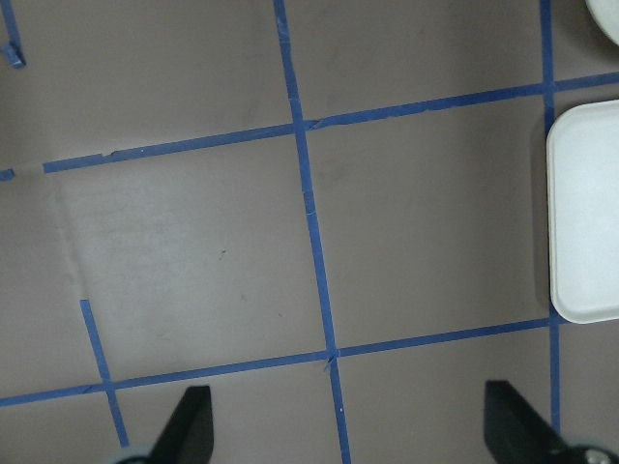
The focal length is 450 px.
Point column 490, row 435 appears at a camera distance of 14.1 cm.
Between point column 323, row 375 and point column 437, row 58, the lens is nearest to point column 437, row 58.
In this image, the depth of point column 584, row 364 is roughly 49.0 cm.
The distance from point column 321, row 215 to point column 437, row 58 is 18.2 cm.
